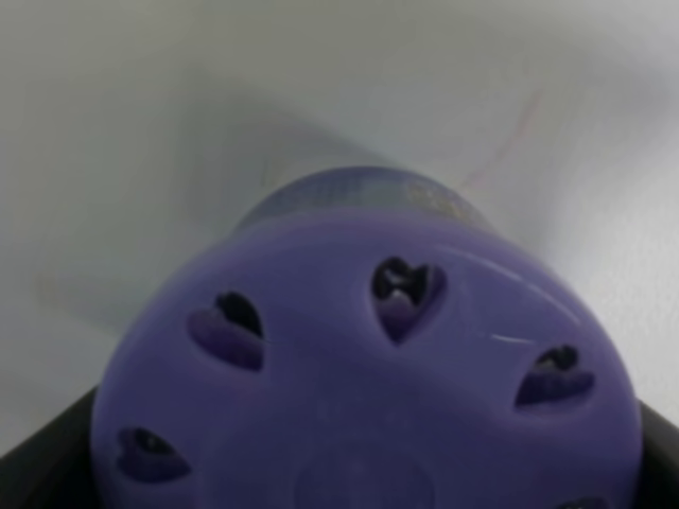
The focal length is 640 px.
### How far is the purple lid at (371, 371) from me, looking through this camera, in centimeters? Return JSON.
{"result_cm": 7.6}

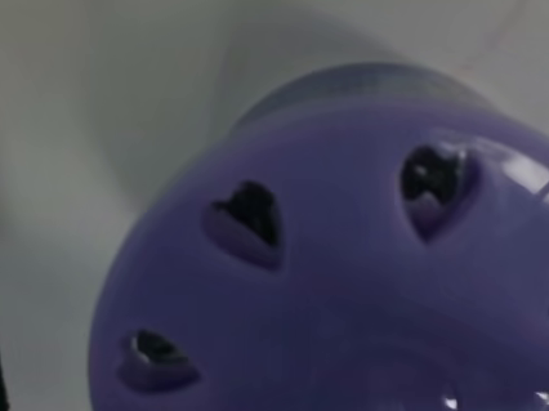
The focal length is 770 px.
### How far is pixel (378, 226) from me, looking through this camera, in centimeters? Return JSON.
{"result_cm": 8.9}

